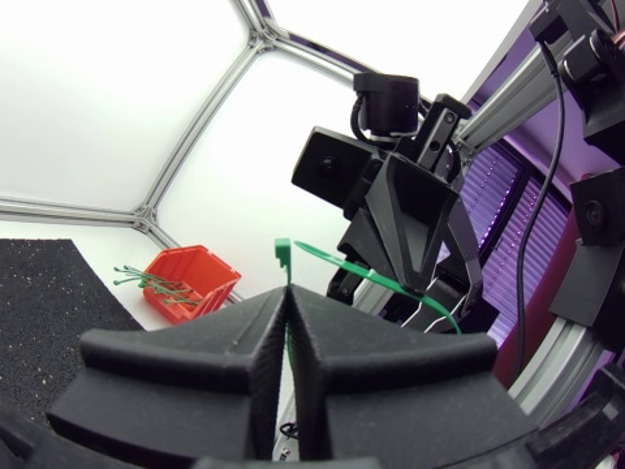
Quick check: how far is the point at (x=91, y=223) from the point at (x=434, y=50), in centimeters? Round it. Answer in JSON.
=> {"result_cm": 95}
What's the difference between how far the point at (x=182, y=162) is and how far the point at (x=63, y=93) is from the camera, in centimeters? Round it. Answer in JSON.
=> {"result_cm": 48}
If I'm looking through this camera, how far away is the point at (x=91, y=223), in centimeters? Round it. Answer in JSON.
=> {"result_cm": 64}
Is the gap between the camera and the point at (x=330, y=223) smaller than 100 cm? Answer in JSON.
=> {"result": true}
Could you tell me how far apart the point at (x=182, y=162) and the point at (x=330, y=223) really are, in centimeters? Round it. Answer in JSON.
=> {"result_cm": 51}
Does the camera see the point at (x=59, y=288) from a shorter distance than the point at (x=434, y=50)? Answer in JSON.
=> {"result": true}
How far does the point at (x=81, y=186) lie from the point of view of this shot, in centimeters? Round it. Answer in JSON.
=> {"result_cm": 59}
